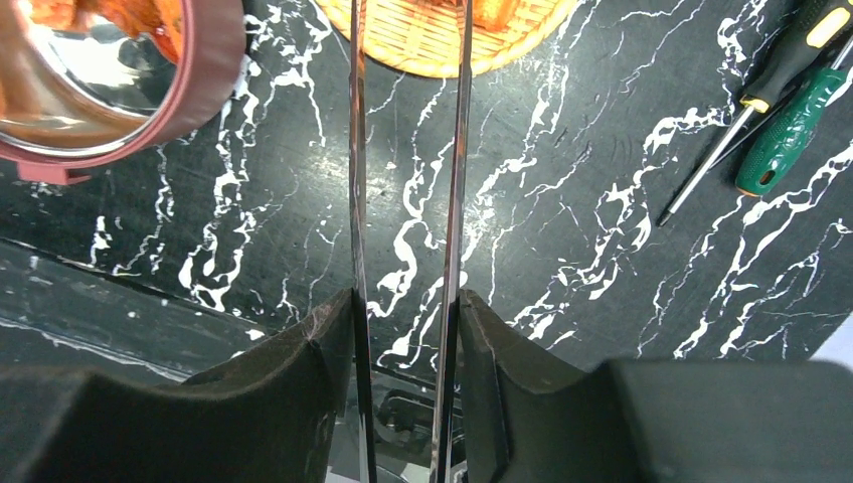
Estimate the distance from the fingertips to the woven plate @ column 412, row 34.
[A] 9 centimeters
[B] 18 centimeters
Answer:
[B]
